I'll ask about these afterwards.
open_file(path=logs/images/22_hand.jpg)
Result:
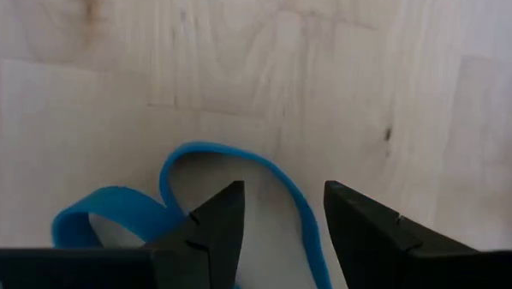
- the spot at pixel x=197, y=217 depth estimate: 7.4 centimetres
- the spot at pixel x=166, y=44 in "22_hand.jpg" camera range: 10.2 centimetres
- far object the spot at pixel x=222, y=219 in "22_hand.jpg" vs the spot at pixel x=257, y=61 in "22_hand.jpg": the spot at pixel x=257, y=61 in "22_hand.jpg"
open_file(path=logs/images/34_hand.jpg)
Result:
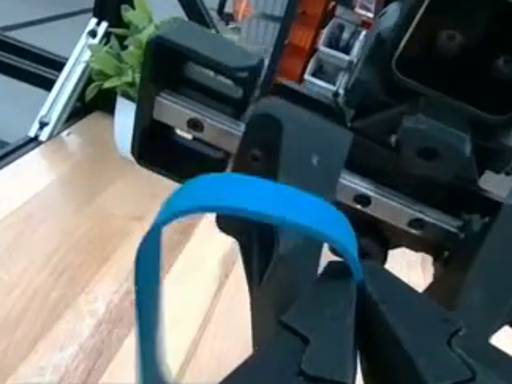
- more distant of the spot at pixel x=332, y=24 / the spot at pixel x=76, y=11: the spot at pixel x=76, y=11
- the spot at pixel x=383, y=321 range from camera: 7.8 centimetres
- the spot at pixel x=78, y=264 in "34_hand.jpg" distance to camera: 40.1 centimetres
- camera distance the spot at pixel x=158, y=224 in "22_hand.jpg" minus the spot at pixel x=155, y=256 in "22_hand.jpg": 6.4 centimetres
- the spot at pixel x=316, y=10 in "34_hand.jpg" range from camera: 222.3 centimetres
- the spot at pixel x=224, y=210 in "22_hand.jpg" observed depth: 7.8 centimetres
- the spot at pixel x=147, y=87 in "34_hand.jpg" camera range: 17.6 centimetres
